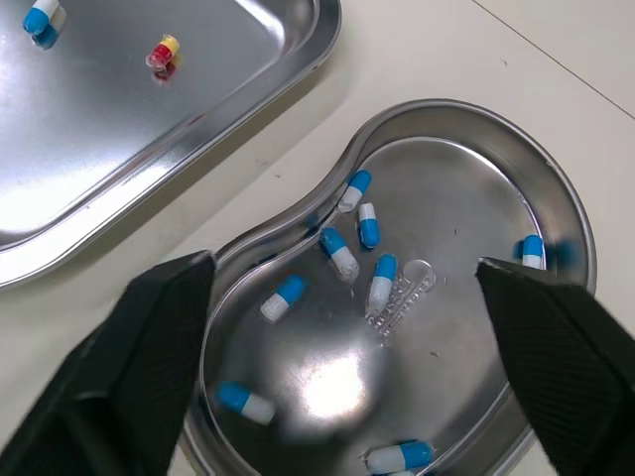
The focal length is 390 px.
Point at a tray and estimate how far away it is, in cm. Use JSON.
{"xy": [463, 185], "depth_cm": 18.9}
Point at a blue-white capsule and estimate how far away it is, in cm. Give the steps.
Pixel: (360, 180)
Edge pixels: (341, 212), (366, 171)
Size in the image = √((366 - 341)² + (212 - 171)²) = 48 px
Real size ≈ 2.1 cm
Distance from the camera = focal length × real size / size in the image = 390 × 2.1 / 48 = 17.1 cm
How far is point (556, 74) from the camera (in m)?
0.22
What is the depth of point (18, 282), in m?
0.12
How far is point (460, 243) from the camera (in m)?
0.18
